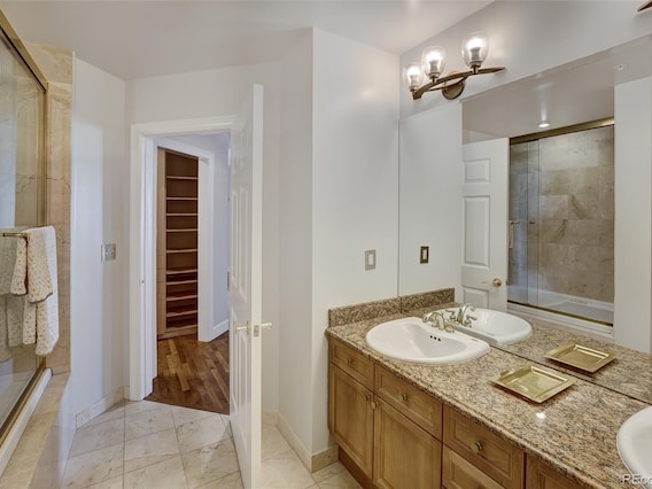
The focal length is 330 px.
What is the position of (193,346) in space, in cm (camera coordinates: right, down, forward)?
(-142, 109, 359)

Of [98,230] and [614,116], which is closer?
[614,116]

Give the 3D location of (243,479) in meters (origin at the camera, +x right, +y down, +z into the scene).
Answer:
(-0.41, 1.18, 1.68)

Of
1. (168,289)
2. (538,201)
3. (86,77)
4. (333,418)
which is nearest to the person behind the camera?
(538,201)

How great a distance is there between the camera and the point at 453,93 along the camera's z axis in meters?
1.70

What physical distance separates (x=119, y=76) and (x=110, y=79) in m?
0.06

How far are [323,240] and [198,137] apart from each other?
2196mm

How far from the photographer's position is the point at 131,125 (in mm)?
2408

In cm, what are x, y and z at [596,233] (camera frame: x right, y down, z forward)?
(96, -4, 118)

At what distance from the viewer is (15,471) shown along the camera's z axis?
50.4 inches

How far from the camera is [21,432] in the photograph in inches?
57.7

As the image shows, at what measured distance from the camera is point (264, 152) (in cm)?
217

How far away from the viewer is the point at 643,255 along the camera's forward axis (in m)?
1.09

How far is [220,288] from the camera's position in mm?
3859

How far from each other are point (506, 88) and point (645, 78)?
0.50m

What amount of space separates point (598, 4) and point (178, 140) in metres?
2.98

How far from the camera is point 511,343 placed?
1430 millimetres

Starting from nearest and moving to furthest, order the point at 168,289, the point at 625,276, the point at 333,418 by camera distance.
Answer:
the point at 625,276 < the point at 333,418 < the point at 168,289

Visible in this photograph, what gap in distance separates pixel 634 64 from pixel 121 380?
333cm

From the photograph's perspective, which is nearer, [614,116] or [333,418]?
[614,116]

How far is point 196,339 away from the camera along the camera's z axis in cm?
380

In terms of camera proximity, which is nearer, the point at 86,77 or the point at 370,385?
the point at 370,385

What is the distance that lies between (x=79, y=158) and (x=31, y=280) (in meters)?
1.00
